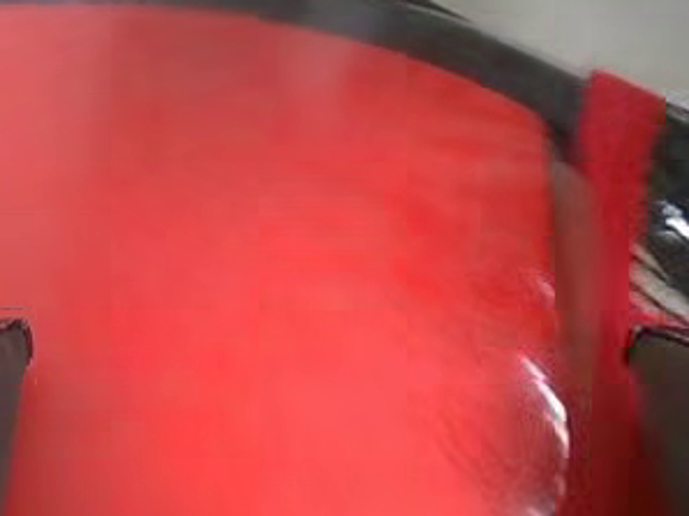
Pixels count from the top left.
Of the surface at 458,503 and the surface at 403,202, the lower depth value goes to the surface at 458,503.
Along the camera's viewing axis, the surface at 347,443 is eleven centimetres out.
In the real scene, the surface at 458,503 and the surface at 142,454 are separated by four centimetres, point to point.
The real-world distance between the surface at 403,202 and the surface at 433,332 is approximately two centimetres.
The distance from the camera to the surface at 142,454 comes out to ten centimetres.
